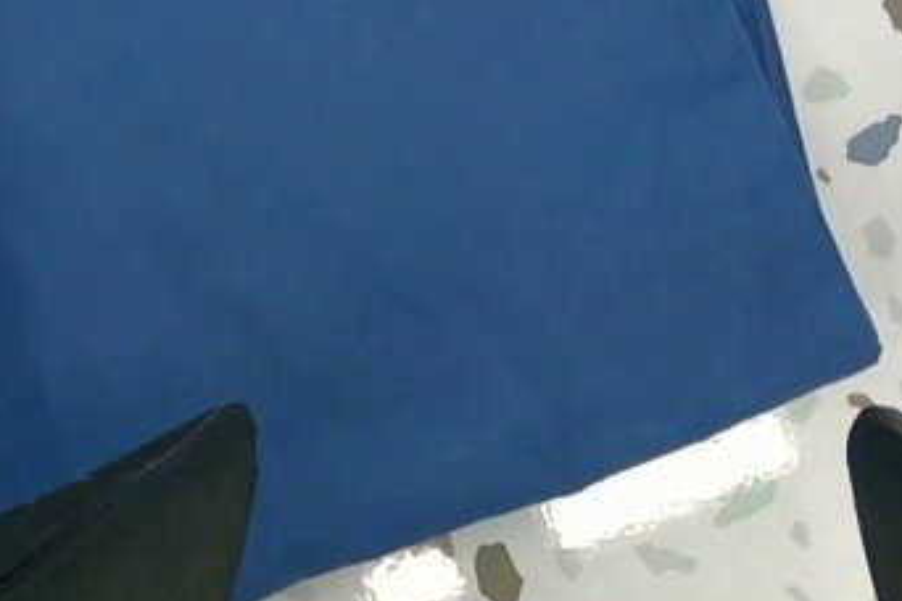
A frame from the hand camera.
How far to the left or right of where the gripper is pointing is the cloth at x=272, y=35? left by 0.075 m
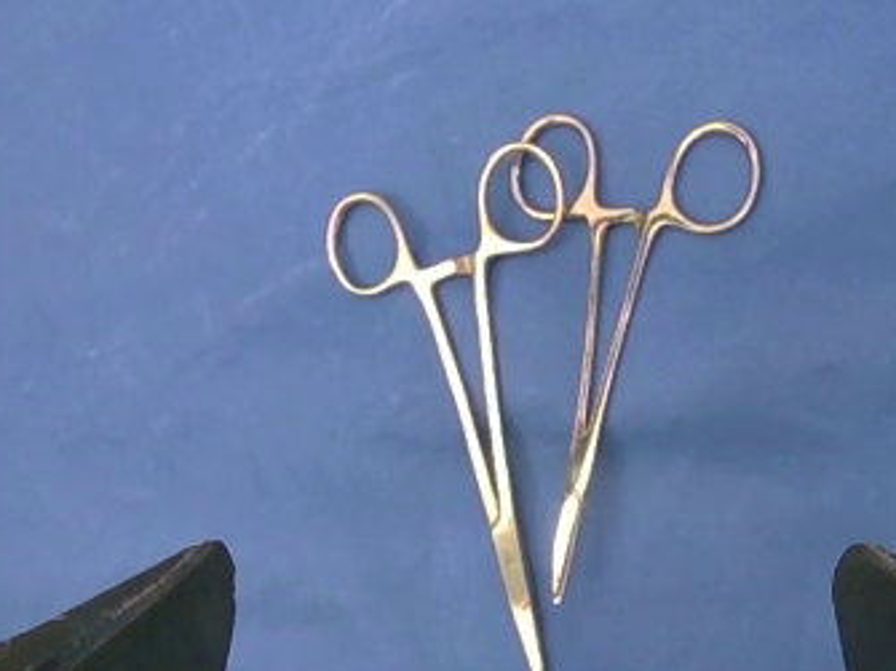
How far to the left or right of where the gripper is pointing is the scissors at x=423, y=279? left by 0.031 m
